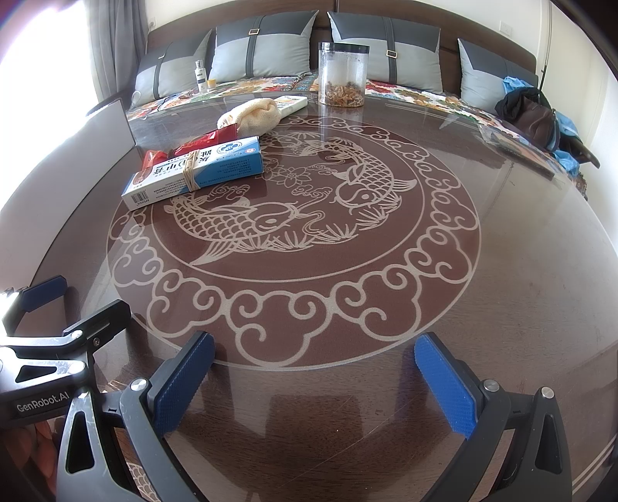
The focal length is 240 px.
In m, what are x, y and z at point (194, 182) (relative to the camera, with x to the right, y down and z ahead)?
(-0.105, -0.073, 0.183)

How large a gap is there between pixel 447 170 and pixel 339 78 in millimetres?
244

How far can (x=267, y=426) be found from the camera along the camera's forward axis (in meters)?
0.09

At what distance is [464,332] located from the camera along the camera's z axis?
0.376ft

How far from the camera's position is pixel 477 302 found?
0.13m

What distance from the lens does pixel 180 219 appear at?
0.558 ft

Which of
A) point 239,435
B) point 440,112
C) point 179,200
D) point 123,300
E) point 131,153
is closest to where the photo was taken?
point 239,435

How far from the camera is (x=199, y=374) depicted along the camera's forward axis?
0.297ft

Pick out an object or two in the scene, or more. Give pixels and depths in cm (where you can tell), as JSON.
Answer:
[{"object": "clear jar", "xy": [343, 73]}, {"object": "white box", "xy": [295, 102], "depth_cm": 30.0}, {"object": "glass-topped counter", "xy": [502, 270]}]

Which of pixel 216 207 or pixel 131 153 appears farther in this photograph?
pixel 131 153

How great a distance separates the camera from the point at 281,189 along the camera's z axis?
0.615 feet

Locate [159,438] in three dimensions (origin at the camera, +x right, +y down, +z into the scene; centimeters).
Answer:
(-4.3, 4.8, 4.2)

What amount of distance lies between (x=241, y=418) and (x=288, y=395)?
2.6cm

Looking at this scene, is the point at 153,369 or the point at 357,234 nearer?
the point at 153,369

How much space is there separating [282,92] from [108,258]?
1.533 ft

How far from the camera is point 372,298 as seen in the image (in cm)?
13.0

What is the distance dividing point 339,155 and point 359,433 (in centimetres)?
23.2

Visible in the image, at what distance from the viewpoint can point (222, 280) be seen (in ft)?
0.45
